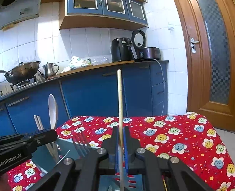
hey which is further back, the spoon at (53, 110) or the spot at pixel (134, 99)
=> The spot at pixel (134, 99).
Depth of the spot at pixel (154, 148) from the viewer? Measure in cm.
=> 23 centimetres.
Relative to the camera, is the spot at pixel (84, 20) farther off than the spot at pixel (84, 31)?
=> No.
Does the spot at pixel (37, 105) lie farther from the camera than the spot at pixel (172, 23)?
=> No.
